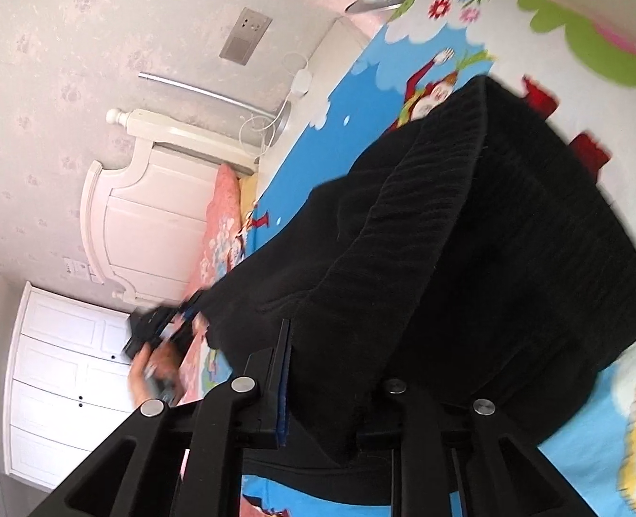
the point at (204, 188) depth estimate - 41.6 in.
camera depth of the point at (367, 169) - 8.8 in.
the point at (187, 182) distance from lens - 40.0 in.
the point at (113, 324) depth from viewpoint - 77.0 in.
